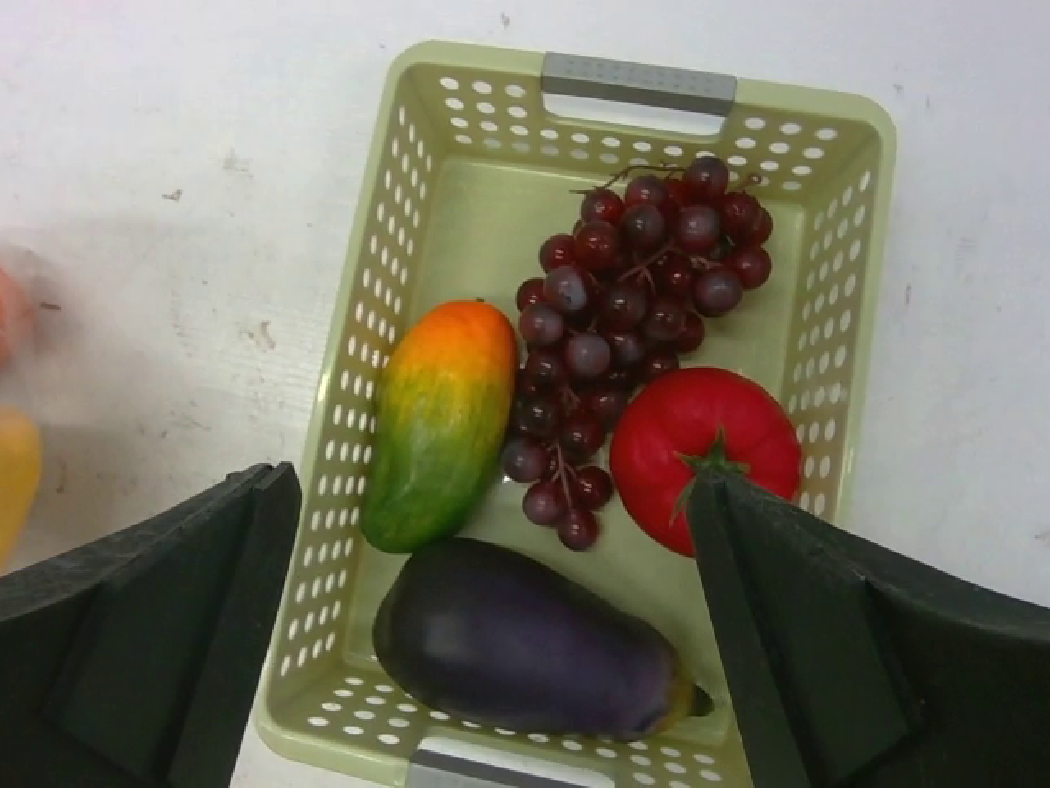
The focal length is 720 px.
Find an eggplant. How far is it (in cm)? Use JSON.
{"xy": [507, 647], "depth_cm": 28.2}
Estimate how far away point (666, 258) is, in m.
0.322
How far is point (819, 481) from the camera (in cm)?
28.2
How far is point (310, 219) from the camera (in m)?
0.387
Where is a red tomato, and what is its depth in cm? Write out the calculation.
Location: (701, 411)
Edge pixels: (621, 497), (779, 407)
Span in pixels = √((779 - 621)² + (497 - 407)²) = 182 px
Actual span ≈ 7.4 cm
Depth = focal length · actual span / span in pixels = 720 · 7.4 / 182 = 29.3 cm
